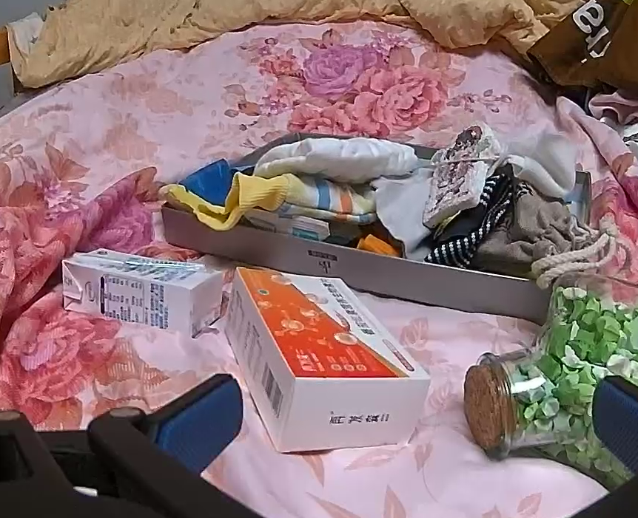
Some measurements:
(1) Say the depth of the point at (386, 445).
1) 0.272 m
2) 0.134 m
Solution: 1
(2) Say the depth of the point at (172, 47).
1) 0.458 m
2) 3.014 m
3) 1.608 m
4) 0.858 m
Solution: 4
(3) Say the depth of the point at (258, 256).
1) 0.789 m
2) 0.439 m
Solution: 2
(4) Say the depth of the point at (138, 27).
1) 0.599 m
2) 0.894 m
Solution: 2
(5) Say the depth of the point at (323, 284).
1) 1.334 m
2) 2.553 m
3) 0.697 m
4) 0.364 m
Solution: 4
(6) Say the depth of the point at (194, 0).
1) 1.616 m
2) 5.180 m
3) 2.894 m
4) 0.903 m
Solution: 4
